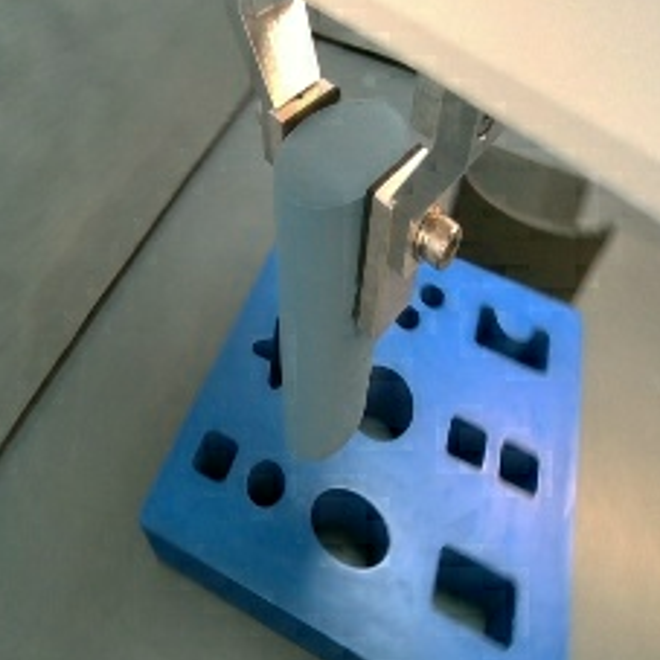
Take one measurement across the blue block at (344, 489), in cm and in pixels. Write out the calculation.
Physical size ≈ 24.1 cm
Endpoints: (159, 481), (572, 499)
Size in the image = √((572 - 159)² + (499 - 481)²) = 413 px
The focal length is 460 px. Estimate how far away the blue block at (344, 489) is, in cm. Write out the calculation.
Distance from the camera = focal length · physical size / size in the image = 460 · 24.1 / 413 = 26.8 cm
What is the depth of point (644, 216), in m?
0.462
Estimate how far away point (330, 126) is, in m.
0.126
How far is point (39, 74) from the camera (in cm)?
34.7
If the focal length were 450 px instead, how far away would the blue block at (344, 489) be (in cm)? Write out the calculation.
Distance from the camera = focal length · physical size / size in the image = 450 · 24.1 / 413 = 26.3 cm
